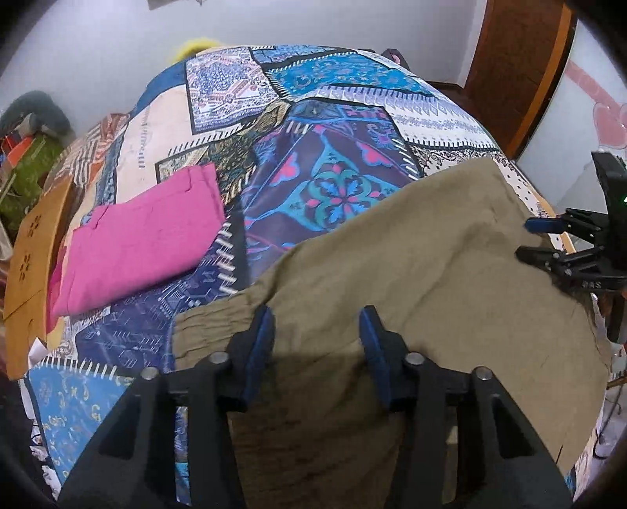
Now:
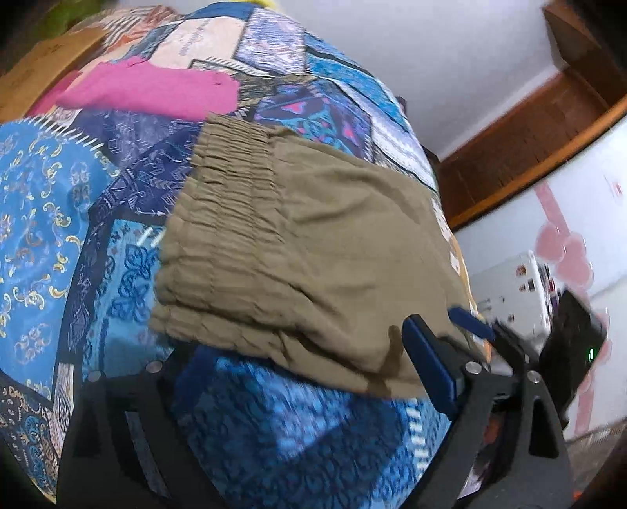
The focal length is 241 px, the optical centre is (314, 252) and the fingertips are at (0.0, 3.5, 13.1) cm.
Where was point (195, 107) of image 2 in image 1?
[178, 248]
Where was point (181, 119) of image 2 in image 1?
[169, 283]
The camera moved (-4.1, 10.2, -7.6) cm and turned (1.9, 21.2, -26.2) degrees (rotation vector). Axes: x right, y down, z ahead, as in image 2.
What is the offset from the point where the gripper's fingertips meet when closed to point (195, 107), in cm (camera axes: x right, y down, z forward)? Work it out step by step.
Same point in image 1: (178, 248)
Lens distortion: too large to triangulate
Depth by eye ~ 22.3 cm
Right of the camera ~ -14.1 cm
Down from the camera ~ -17.3 cm
From the fingertips = (right, down, depth) - fingertips = (-14.1, -17.3, 22.3) - (0.0, 3.5, 13.1) = (-14.1, -20.8, 9.2) cm
Between the fingers? no
